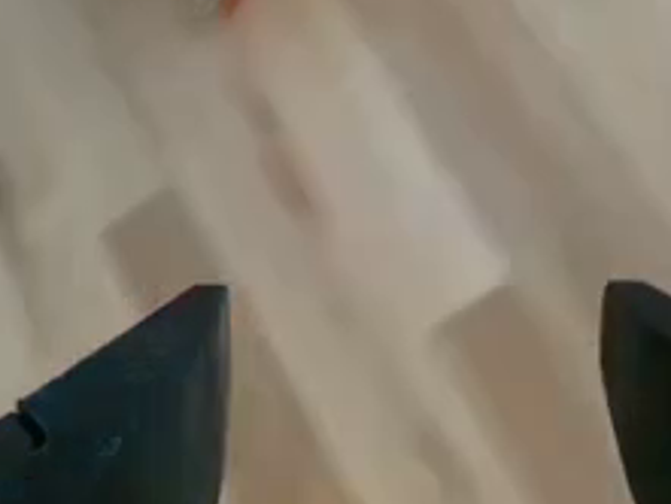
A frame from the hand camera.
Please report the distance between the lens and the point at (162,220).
~38.5 centimetres
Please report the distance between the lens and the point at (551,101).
~32.4 centimetres
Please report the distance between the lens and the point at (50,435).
~7.2 centimetres
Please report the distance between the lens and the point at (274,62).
~36.6 centimetres
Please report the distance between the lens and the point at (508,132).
~33.0 centimetres
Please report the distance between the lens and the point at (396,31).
~34.6 centimetres
